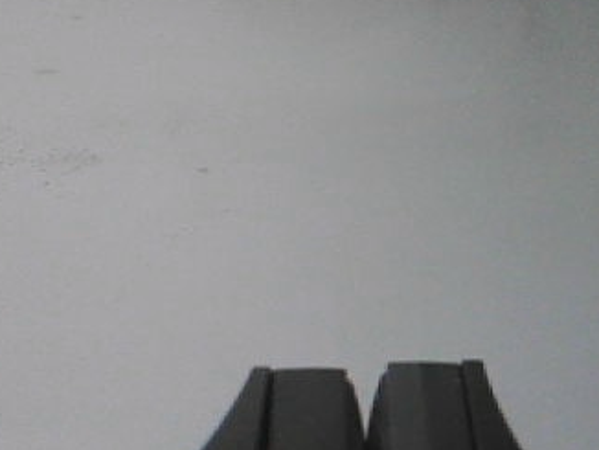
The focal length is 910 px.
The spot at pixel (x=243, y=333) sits 151.5 centimetres from the camera.
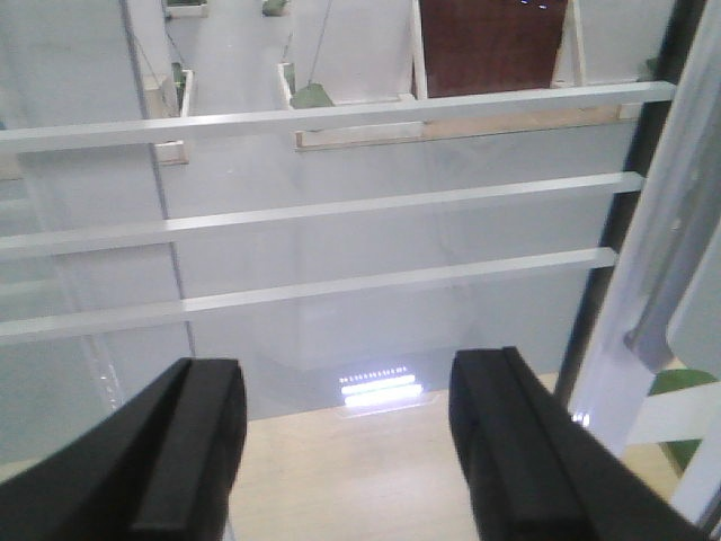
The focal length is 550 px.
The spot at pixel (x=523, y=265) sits 40.9 centimetres from the camera.
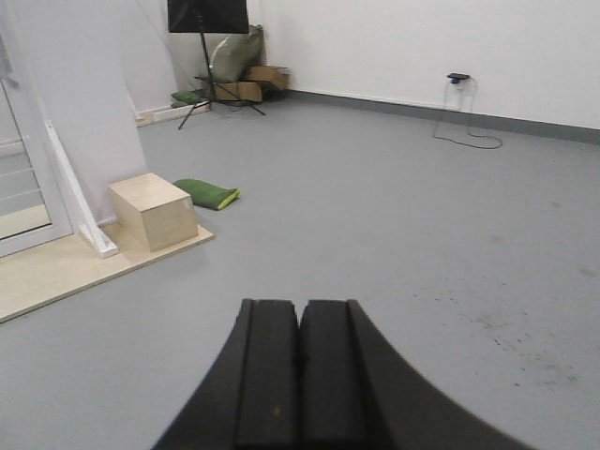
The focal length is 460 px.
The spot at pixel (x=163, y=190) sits 216.9 centimetres from the camera.
